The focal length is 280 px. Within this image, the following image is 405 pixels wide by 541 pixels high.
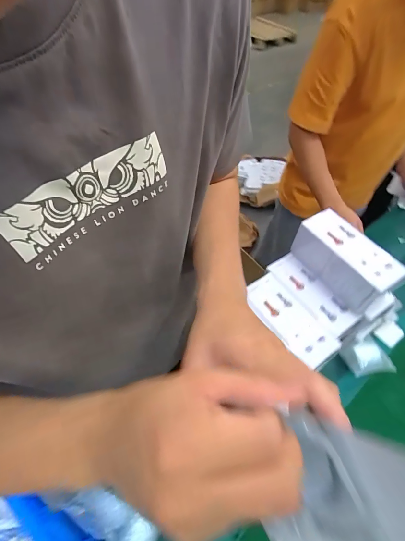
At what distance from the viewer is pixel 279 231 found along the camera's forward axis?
3.366ft

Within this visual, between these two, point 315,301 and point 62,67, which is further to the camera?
point 315,301

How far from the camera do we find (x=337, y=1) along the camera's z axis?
0.597 m

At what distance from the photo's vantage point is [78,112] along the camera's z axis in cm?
18.6

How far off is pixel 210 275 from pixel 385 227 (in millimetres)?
1066

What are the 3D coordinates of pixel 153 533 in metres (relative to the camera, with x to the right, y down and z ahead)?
(-0.080, 0.435, 0.461)

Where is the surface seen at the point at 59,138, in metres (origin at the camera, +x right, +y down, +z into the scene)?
(-0.092, -0.085, 0.183)

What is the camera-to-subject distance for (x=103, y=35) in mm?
173

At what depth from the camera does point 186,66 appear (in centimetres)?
21.9

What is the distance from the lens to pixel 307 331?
1.420ft

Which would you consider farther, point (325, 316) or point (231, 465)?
point (325, 316)

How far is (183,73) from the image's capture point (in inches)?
8.65

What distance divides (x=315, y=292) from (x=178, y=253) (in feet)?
0.881

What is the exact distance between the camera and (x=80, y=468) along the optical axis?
0.548 ft

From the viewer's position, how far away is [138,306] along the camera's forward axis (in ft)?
1.064

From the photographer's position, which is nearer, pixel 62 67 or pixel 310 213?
pixel 62 67

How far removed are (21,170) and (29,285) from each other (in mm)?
79

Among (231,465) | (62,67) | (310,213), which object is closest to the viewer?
(231,465)

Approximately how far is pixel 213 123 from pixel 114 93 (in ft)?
0.366

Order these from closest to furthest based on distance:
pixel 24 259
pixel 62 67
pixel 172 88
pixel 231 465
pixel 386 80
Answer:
pixel 231 465
pixel 62 67
pixel 24 259
pixel 172 88
pixel 386 80

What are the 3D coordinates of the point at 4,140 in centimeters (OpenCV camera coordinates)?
(-11.3, -7.4, 16.3)

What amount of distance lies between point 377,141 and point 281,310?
1.994 feet

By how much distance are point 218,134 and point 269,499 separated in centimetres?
29.0
